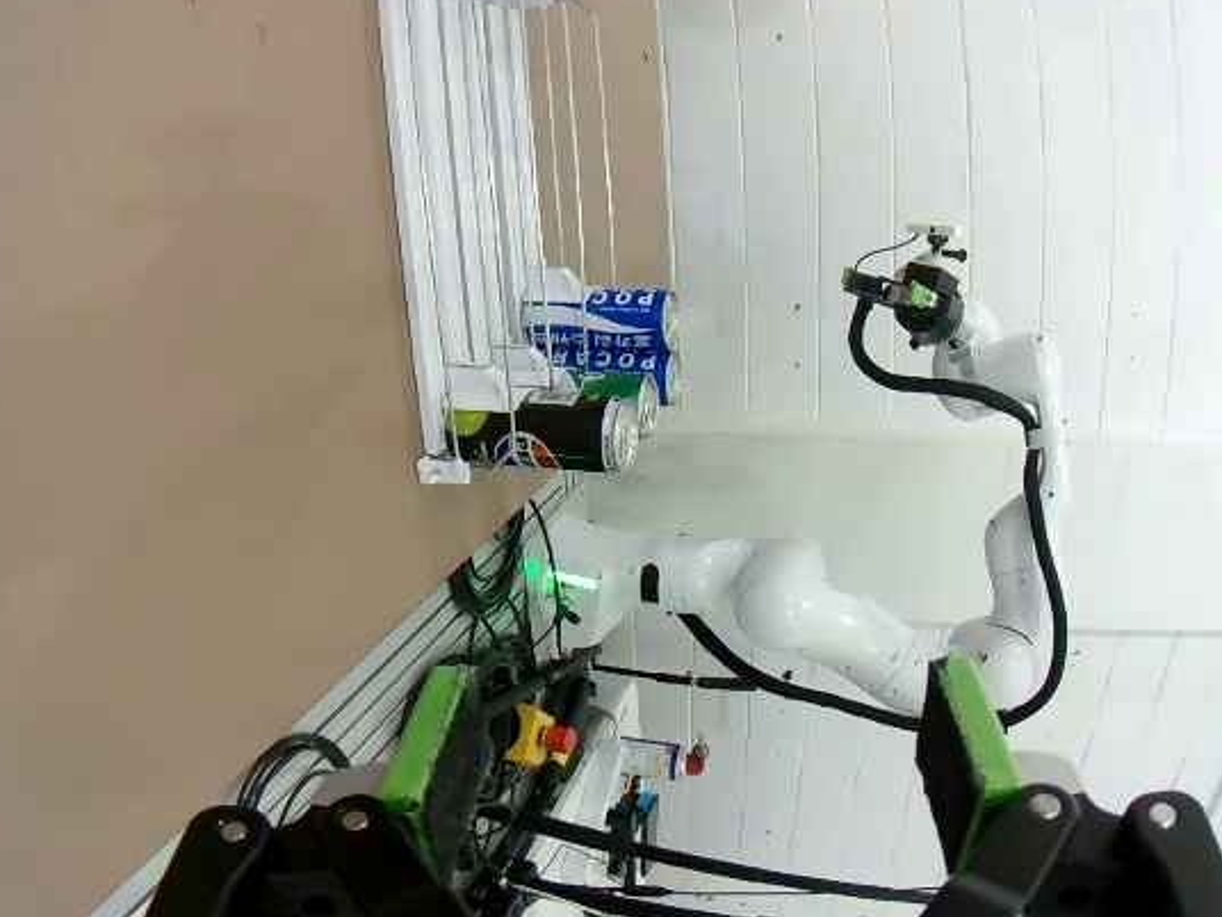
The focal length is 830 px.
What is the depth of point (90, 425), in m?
0.331
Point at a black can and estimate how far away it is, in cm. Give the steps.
Pixel: (571, 432)
Edges: (450, 432), (637, 432)
Size in pixels = 637 - 450 = 187 px
Real size ≈ 13.5 cm
Depth = focal length · real size / size in pixels = 830 · 13.5 / 187 = 59.9 cm
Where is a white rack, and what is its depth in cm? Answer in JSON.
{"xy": [454, 17], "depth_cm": 58.1}
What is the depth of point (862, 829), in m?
2.341
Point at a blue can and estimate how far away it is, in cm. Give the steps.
Pixel: (625, 318)
Edges: (525, 319), (675, 319)
Size in pixels = 675 - 525 = 150 px
Real size ≈ 13.4 cm
Depth = focal length · real size / size in pixels = 830 · 13.4 / 150 = 74.1 cm
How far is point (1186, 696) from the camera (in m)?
1.890
